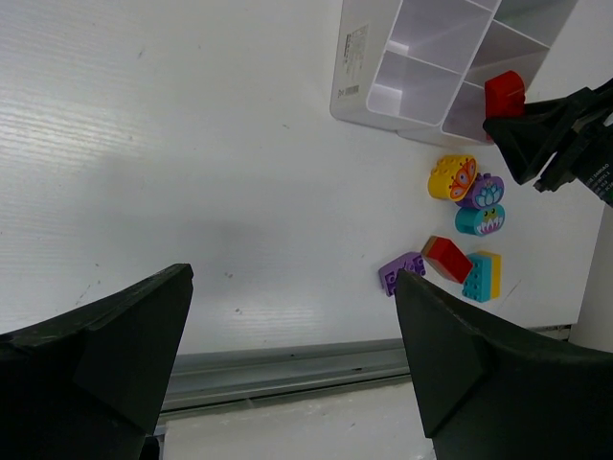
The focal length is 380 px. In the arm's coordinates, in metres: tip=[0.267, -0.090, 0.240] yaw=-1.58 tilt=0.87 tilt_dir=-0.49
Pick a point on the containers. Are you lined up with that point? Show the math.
Containers: at (354, 66)
Spot straight below the gripper: (182, 219)
Offset right in the picture ≈ 0.154 m
Offset up in the picture ≈ 0.145 m
Picture right, in the arm's axes = (cos(yaw), sin(yaw)) = (cos(-1.58), sin(-1.58)) = (-0.009, -1.000)
Picture up, in the arm's axes = (-sin(yaw), cos(yaw)) = (1.000, -0.009)
Move = offset right * picture right + offset up * picture up = 0.154 * (-0.009, -1.000) + 0.145 * (1.000, -0.009) = (0.144, -0.155) m
New position = tip + move = (0.267, -0.090) + (0.144, -0.155) = (0.411, -0.245) m
Distance to move = sqrt(0.144^2 + (-0.155)^2) = 0.212 m
Lined up (within 0.02 m)? 0.212 >= 0.02, so no
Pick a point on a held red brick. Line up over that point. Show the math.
Held red brick: at (504, 93)
Spot straight below the gripper: (182, 219)
Offset right in the picture ≈ 0.287 m
Offset up in the picture ≈ 0.125 m
Picture right, in the arm's axes = (cos(yaw), sin(yaw)) = (cos(-1.58), sin(-1.58)) = (-0.009, -1.000)
Picture up, in the arm's axes = (-sin(yaw), cos(yaw)) = (1.000, -0.009)
Move = offset right * picture right + offset up * picture up = 0.287 * (-0.009, -1.000) + 0.125 * (1.000, -0.009) = (0.122, -0.288) m
New position = tip + move = (0.267, -0.090) + (0.122, -0.288) = (0.389, -0.378) m
Distance to move = sqrt(0.122^2 + (-0.288)^2) = 0.313 m
Already lined up (within 0.02 m)? 0.313 >= 0.02, so no
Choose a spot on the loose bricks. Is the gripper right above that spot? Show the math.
Loose bricks: at (447, 259)
Spot straight below the gripper: (182, 219)
Offset right in the picture ≈ 0.319 m
Offset up in the picture ≈ -0.060 m
Picture right, in the arm's axes = (cos(yaw), sin(yaw)) = (cos(-1.58), sin(-1.58)) = (-0.009, -1.000)
Picture up, in the arm's axes = (-sin(yaw), cos(yaw)) = (1.000, -0.009)
Move = offset right * picture right + offset up * picture up = 0.319 * (-0.009, -1.000) + (-0.060) * (1.000, -0.009) = (-0.063, -0.318) m
New position = tip + move = (0.267, -0.090) + (-0.063, -0.318) = (0.204, -0.408) m
Distance to move = sqrt((-0.063)^2 + (-0.318)^2) = 0.324 m
Lined up (within 0.02 m)? 0.324 >= 0.02, so no
